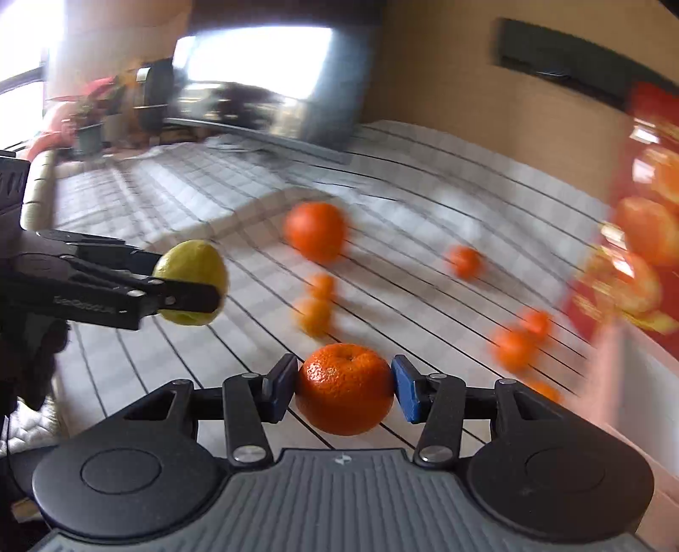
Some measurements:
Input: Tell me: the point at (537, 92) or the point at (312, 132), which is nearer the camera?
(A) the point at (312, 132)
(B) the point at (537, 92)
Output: B
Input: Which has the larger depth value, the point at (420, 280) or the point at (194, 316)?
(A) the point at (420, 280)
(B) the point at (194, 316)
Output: A
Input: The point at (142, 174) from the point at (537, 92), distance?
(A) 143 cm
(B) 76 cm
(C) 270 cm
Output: B
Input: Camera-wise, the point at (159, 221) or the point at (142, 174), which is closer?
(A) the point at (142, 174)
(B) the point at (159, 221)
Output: B
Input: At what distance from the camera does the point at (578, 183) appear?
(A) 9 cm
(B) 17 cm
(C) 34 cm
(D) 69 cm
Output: C
